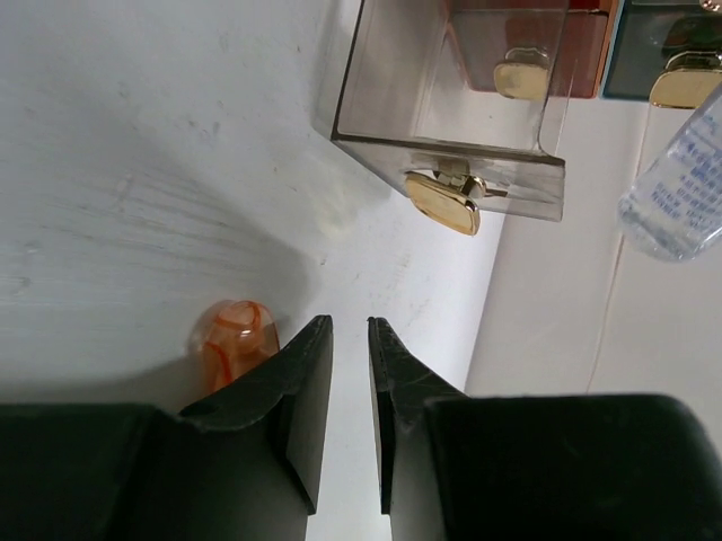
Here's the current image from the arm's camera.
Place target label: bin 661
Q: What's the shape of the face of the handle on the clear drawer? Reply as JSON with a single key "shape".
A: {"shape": "rounded rectangle"}
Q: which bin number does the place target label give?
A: The label gives bin 661.
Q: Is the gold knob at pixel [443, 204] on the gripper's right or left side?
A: Right
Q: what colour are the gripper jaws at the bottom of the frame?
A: The gripper jaws are black.
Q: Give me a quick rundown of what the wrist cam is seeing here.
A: A dark two-jaw gripper is over a pale surface, with a small translucent orange object next to the left jaw. Towards the top right there's an open see-through drawer with a metallic handle, plus part of a clear container with printed text at the right edge.
